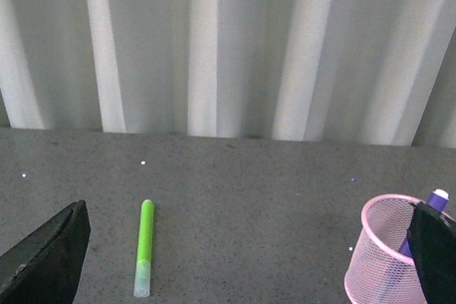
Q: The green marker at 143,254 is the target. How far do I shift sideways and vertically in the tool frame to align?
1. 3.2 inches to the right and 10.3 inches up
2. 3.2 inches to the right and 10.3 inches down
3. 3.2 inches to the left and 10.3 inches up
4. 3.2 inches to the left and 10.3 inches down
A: 4
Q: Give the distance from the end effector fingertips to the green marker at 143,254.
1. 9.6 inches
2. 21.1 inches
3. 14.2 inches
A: 3
